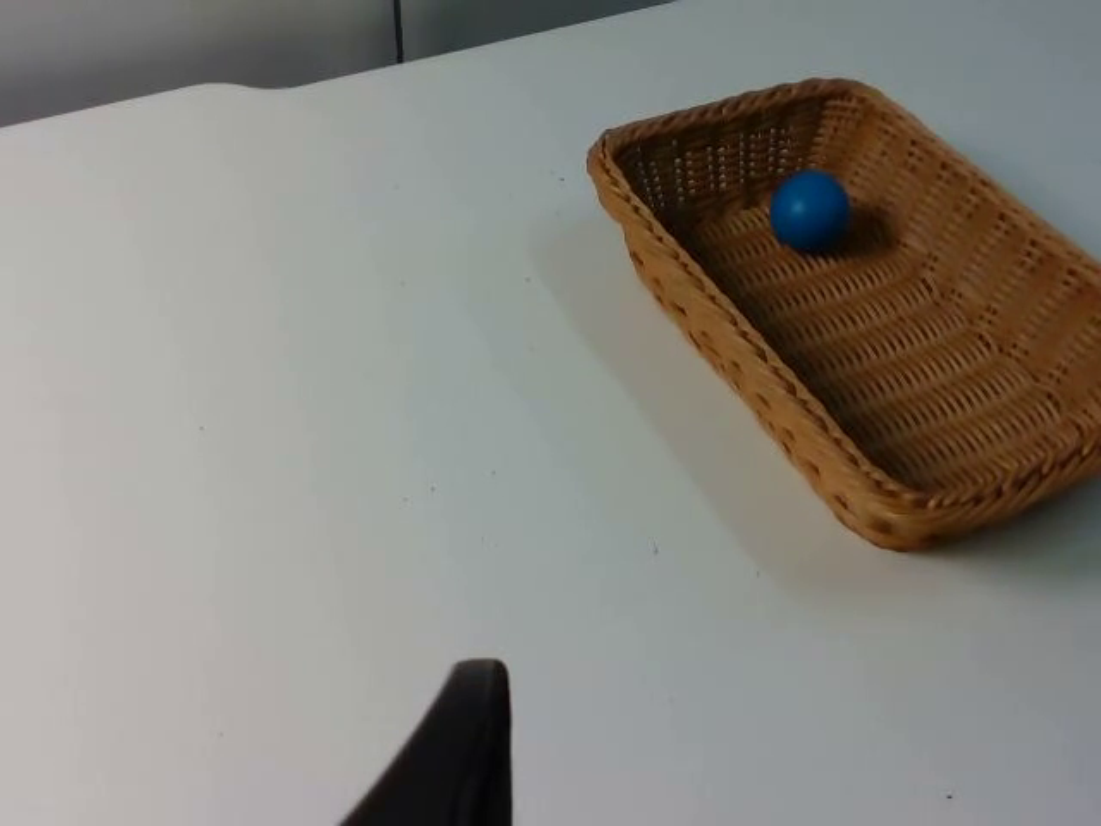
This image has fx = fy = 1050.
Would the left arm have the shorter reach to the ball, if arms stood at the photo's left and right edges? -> No
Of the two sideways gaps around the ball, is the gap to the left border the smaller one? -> No
